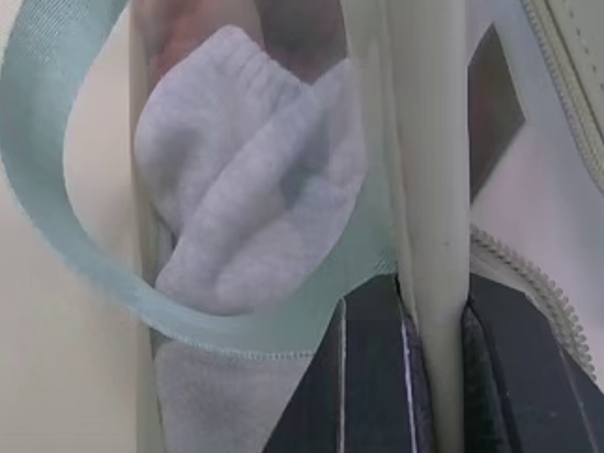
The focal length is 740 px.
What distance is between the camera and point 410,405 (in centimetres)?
6.5

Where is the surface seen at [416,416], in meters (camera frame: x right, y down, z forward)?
(0.010, 0.017, 0.064)

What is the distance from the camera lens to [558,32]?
0.112 meters

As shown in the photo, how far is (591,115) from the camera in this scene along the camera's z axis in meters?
0.106

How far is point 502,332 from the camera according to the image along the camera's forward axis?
2.82 inches

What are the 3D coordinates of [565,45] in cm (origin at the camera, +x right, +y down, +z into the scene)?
(4.0, -2.8, 11.1)

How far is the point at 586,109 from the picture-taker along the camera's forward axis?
0.107 m

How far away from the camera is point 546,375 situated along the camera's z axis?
66 millimetres

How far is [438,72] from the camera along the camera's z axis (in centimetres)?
8.3

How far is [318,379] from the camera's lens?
0.069 meters

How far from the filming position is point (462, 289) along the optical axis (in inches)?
3.06
